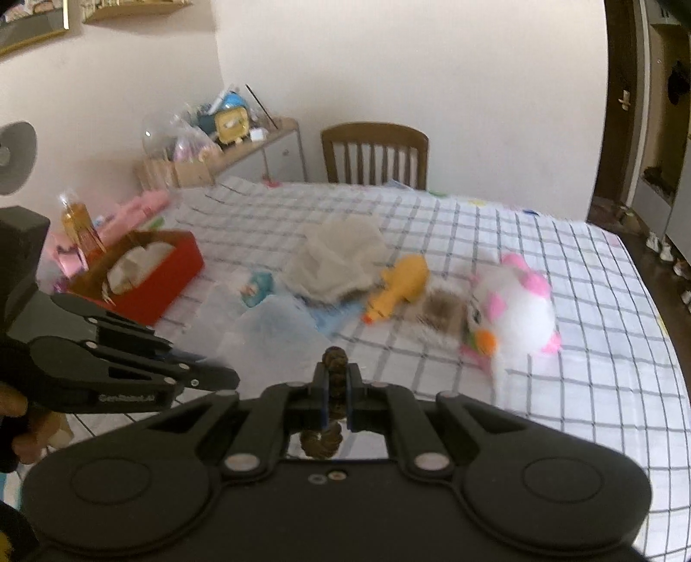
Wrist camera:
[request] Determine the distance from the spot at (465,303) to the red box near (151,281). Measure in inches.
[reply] Approximately 15.4 inches.
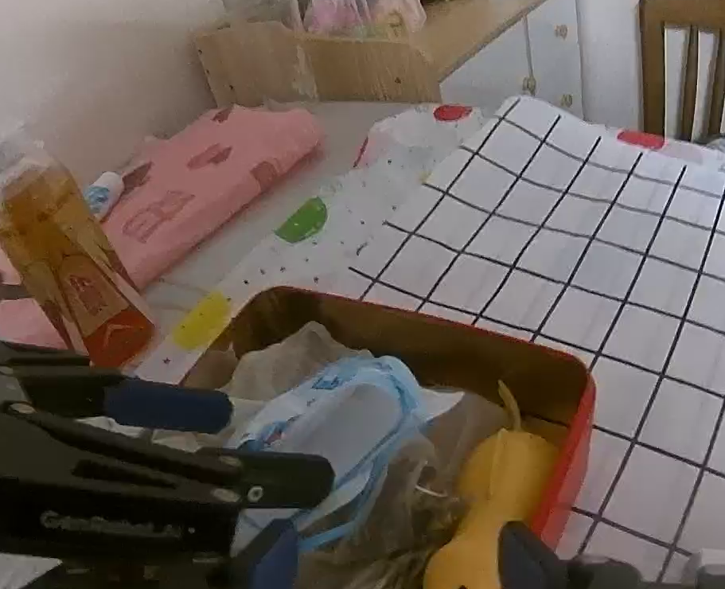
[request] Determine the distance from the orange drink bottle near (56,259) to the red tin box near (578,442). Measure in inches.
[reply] Approximately 12.5 inches.
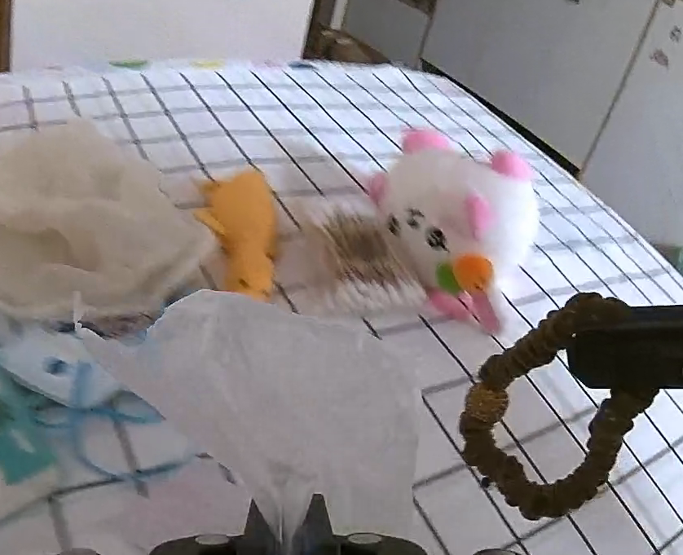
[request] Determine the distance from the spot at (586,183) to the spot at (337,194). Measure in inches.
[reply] Approximately 78.4 inches.
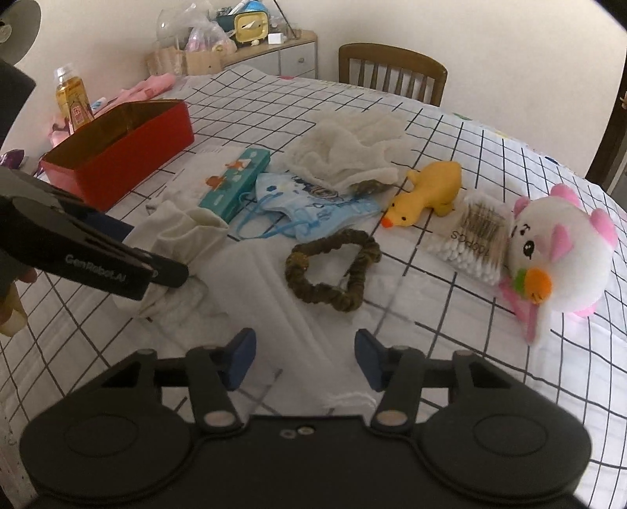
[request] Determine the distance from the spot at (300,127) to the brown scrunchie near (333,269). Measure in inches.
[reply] Approximately 10.0 inches.
